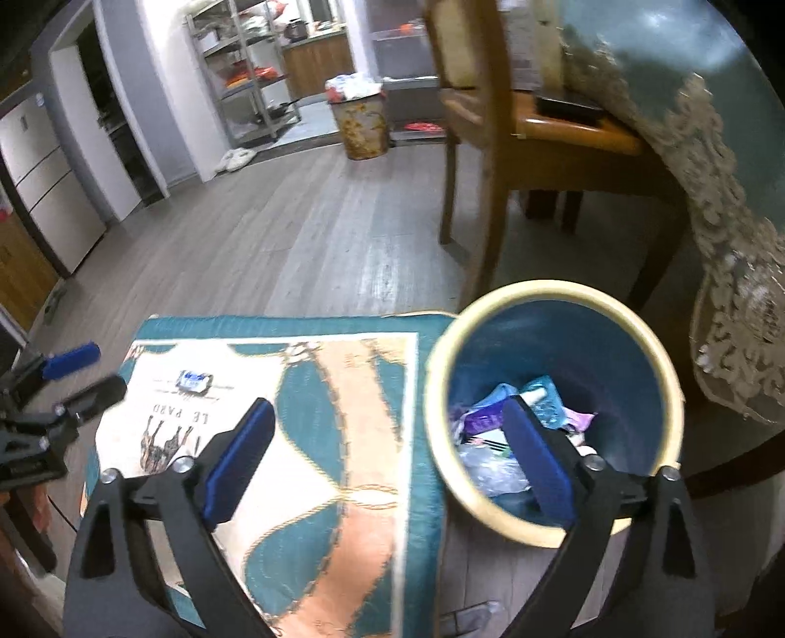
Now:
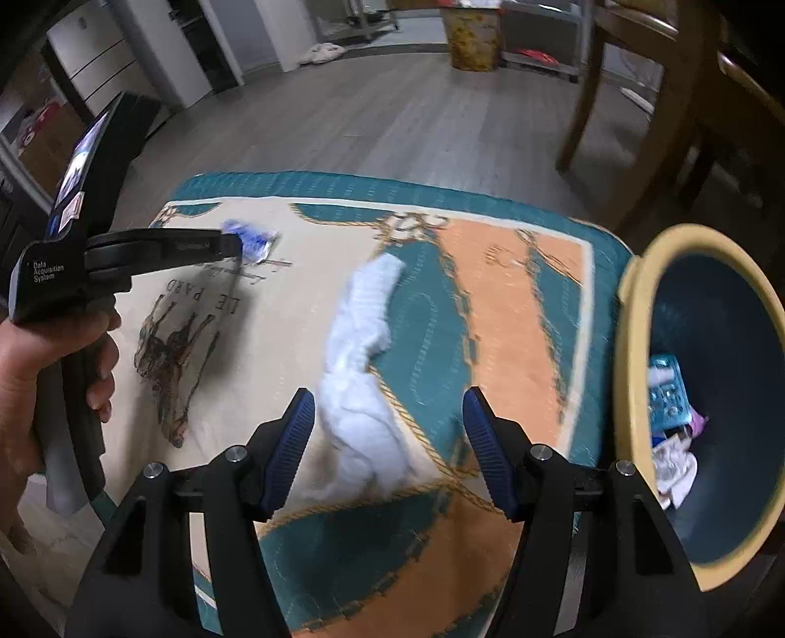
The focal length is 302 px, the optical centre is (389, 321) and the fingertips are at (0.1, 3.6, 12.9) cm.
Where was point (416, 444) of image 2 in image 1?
[320, 478]
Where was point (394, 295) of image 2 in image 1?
[295, 398]
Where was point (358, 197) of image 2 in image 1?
[267, 335]
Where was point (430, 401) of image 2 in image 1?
[323, 454]
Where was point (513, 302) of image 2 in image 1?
[363, 388]
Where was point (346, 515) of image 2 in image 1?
[292, 527]
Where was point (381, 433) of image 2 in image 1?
[299, 475]
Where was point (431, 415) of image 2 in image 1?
[325, 461]
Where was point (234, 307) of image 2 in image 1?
[205, 419]
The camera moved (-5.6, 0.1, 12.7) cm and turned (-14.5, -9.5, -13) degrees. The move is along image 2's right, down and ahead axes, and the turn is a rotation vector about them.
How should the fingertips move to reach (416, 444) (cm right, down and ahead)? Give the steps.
Match in image 1: (320, 478)
Lens distortion: too large to triangulate
Depth ≈ 14.4 cm
Right of the camera ≈ 1.4 cm
Down from the camera ≈ 6.3 cm
From the fingertips = (right, down, depth) − fingertips = (1.4, 6.3, 14.4) − (0.1, 3.6, 12.9) = (1.3, 2.7, 1.5) cm
Would closing now pinch that exact spot? no
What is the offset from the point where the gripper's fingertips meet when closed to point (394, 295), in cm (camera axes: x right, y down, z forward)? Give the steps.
Match in image 1: (295, 398)
Lens distortion: too large to triangulate
Depth ≈ 18.4 cm
Right of the camera = (x − centre x) × depth ÷ focal length = (394 − 389) × 18.4 ÷ 302 = 0.3 cm
Down from the camera = (y − centre y) × depth ÷ focal length = (295 − 321) × 18.4 ÷ 302 = -1.6 cm
From the fingertips = (right, down, depth) − fingertips = (0.3, -1.6, 18.4) − (0.1, 3.6, 12.9) = (0.2, -5.2, 5.5) cm
Would closing now pinch that exact spot? no
